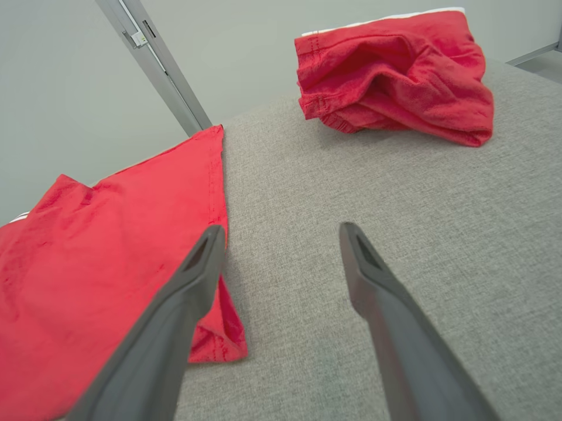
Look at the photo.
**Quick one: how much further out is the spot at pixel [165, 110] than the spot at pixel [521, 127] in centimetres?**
roughly 46.1 centimetres

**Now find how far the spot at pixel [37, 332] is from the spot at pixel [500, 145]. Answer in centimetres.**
roughly 37.4 centimetres

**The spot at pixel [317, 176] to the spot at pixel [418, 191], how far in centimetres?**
roughly 7.6 centimetres

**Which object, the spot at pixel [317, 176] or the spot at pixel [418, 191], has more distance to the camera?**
the spot at pixel [317, 176]

